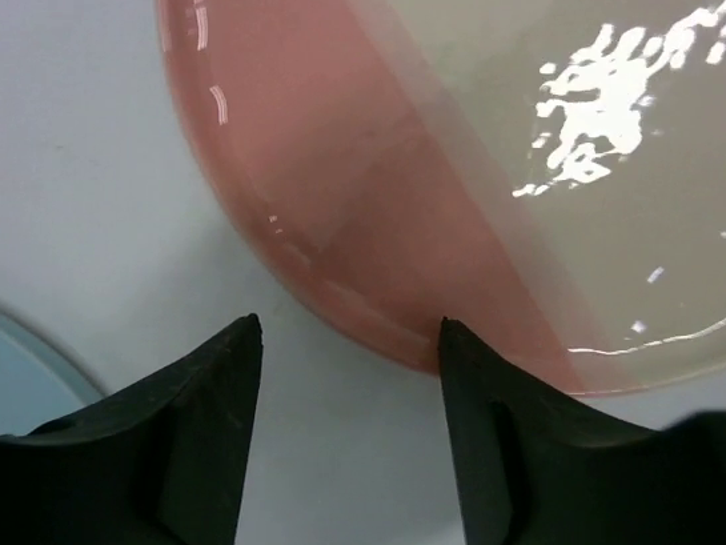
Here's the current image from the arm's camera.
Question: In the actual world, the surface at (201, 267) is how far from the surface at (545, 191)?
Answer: About 106 mm apart.

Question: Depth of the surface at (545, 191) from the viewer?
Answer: I'd estimate 140 mm.

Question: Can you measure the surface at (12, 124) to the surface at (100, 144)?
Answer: Close to 32 mm.

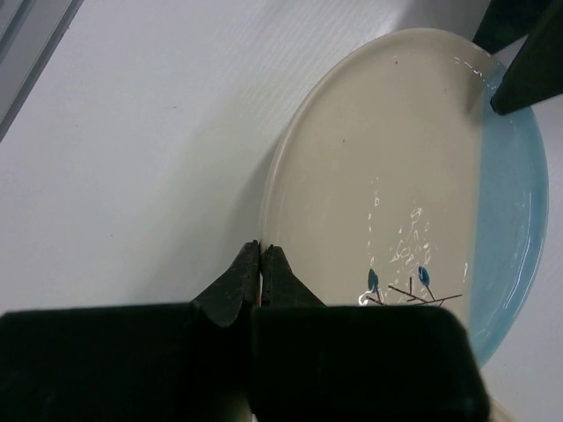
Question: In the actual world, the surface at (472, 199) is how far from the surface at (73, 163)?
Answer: About 268 mm apart.

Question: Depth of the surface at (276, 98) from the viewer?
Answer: I'd estimate 235 mm.

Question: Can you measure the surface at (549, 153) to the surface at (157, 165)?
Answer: Close to 272 mm.

